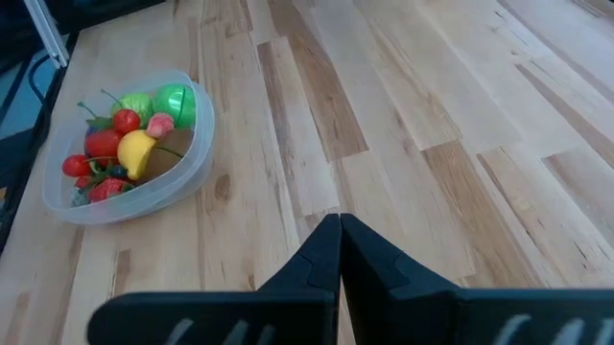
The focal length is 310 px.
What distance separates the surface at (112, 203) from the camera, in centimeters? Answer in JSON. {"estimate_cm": 27.2}
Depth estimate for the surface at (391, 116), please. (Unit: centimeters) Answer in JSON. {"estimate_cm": 33.0}
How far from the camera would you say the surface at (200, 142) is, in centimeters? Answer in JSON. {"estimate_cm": 29.5}
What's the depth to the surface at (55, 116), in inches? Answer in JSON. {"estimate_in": 17.4}
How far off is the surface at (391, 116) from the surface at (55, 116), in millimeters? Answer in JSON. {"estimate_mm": 467}
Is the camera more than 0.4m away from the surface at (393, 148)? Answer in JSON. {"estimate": false}
